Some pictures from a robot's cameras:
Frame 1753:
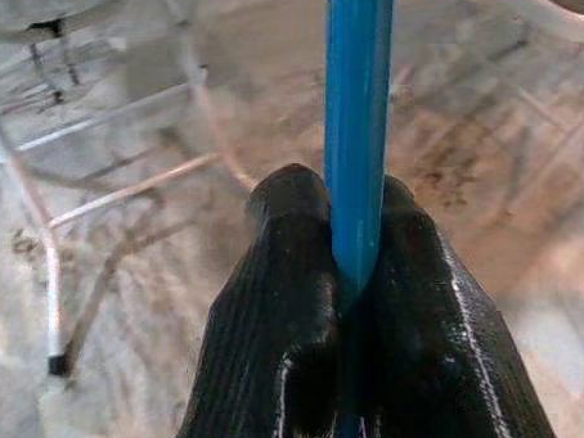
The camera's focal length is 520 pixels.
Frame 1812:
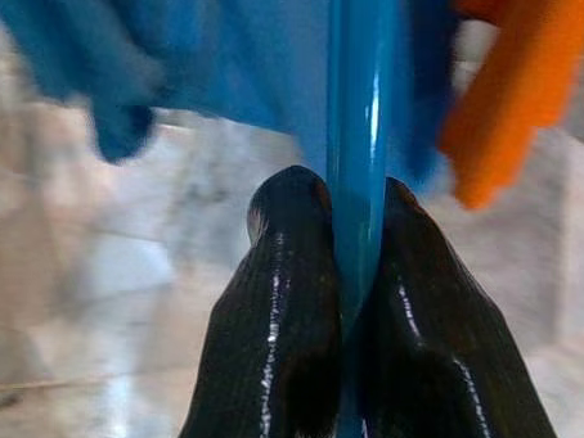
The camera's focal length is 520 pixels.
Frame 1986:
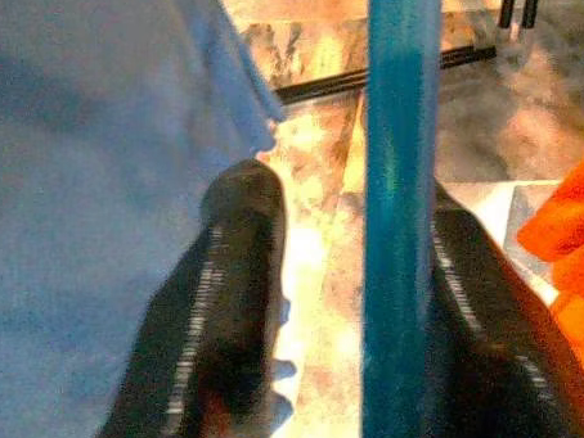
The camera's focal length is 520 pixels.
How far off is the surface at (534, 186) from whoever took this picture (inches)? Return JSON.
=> {"answer_in": 31.4}
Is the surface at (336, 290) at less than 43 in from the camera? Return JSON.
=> {"answer": true}
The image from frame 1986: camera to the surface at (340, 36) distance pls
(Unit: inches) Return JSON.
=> {"answer_in": 34.3}
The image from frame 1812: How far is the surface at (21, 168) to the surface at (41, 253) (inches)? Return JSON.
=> {"answer_in": 6.5}
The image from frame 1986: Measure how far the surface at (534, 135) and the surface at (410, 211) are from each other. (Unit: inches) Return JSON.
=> {"answer_in": 33.6}
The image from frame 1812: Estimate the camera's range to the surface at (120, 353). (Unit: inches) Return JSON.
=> {"answer_in": 31.8}
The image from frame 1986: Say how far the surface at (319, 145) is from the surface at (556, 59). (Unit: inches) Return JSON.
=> {"answer_in": 16.4}
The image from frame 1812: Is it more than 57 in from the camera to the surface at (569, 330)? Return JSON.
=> {"answer": false}
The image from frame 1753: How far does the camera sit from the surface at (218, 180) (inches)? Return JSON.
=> {"answer_in": 44.3}
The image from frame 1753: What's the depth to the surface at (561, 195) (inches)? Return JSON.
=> {"answer_in": 42.0}
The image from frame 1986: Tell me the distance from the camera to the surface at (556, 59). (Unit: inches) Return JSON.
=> {"answer_in": 33.2}
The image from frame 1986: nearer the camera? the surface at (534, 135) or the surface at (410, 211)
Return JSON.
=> {"answer": "surface at (410, 211)"}
